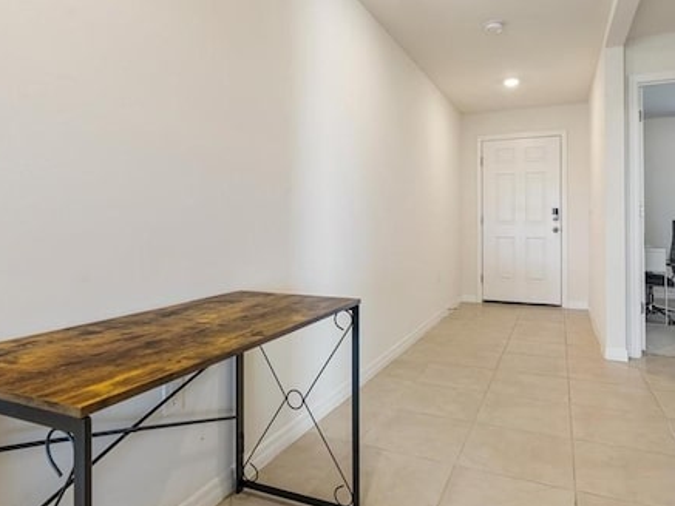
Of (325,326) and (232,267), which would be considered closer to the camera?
(232,267)

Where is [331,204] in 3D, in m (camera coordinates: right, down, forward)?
(-0.03, -0.27, 2.53)

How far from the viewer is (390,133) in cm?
337

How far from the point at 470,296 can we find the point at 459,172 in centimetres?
157

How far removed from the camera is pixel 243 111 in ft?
6.04

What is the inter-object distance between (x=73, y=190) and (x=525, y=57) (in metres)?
3.63

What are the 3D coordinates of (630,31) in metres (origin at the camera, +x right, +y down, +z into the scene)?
(2.08, -1.57, 3.16)

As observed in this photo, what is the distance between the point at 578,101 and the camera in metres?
5.06

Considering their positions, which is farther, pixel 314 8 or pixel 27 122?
pixel 314 8

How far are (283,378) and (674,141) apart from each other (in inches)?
257

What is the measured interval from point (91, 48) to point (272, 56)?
2.91ft

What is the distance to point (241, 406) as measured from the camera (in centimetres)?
184

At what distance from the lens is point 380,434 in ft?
7.50

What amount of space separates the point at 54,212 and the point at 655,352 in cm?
407

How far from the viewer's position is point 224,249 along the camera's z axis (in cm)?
177

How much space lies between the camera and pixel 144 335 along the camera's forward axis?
3.82 feet

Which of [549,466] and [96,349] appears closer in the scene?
[96,349]

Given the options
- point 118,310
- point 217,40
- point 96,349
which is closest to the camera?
point 96,349

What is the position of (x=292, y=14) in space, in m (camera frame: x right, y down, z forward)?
(-0.21, -1.11, 2.13)

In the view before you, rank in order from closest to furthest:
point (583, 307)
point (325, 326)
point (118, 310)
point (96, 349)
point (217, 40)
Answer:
1. point (96, 349)
2. point (118, 310)
3. point (217, 40)
4. point (325, 326)
5. point (583, 307)

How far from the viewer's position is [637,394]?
271 centimetres

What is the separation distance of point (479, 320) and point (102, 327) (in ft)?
13.5

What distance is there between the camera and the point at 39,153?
3.81ft
